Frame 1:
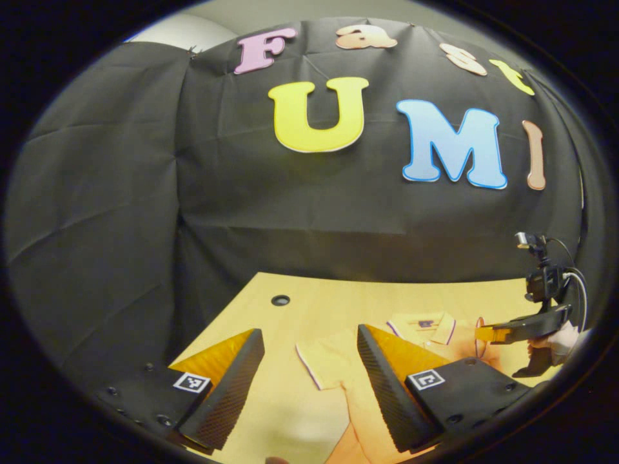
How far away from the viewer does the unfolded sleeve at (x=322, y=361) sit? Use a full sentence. The unfolded sleeve at (x=322, y=361) sits 35.1 cm from the camera.
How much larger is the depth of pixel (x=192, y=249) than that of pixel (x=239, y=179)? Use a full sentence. Relative to pixel (x=239, y=179), pixel (x=192, y=249) is further back by 11.5 cm.
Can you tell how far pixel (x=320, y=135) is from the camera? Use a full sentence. From the lens, pixel (x=320, y=135) is about 65.9 cm away.
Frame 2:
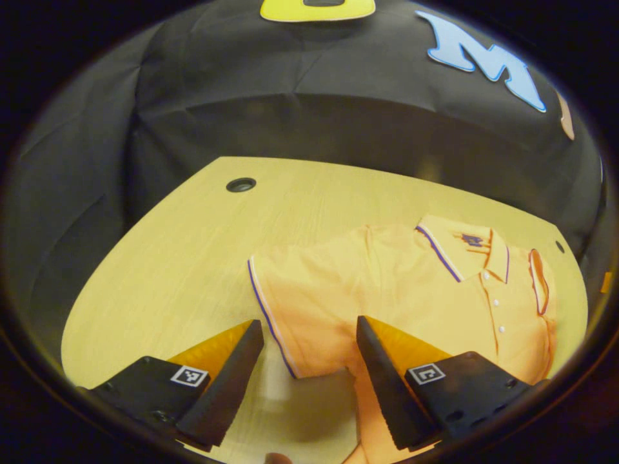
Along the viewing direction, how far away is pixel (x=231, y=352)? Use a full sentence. The range from the camera to pixel (x=231, y=352) is 9.3 cm.
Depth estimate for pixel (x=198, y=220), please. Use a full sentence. The photo places pixel (x=198, y=220) at a depth of 27.9 cm.
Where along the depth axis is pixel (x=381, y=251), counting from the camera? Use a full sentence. The estimated depth of pixel (x=381, y=251) from the camera is 23.8 cm.
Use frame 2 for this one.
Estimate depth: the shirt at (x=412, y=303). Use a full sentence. The shirt at (x=412, y=303) has a depth from the camera of 18.1 cm.
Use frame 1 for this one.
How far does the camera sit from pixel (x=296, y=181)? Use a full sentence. The estimated depth of pixel (x=296, y=181) from the camera is 69.4 cm.
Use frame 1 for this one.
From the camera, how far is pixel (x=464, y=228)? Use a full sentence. Pixel (x=464, y=228) lies at roughly 55.0 cm from the camera.
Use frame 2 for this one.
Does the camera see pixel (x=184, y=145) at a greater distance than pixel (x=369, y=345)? Yes
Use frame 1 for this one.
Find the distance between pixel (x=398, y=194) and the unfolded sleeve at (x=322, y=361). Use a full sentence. From pixel (x=398, y=194) to the unfolded sleeve at (x=322, y=361) it is 57.4 cm.
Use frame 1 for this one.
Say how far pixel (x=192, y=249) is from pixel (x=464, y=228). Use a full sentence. distance from pixel (x=192, y=249) to pixel (x=464, y=228) is roughly 113.0 cm
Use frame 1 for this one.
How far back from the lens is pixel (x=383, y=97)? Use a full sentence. From where the picture was taken, pixel (x=383, y=97) is about 56.3 cm away.
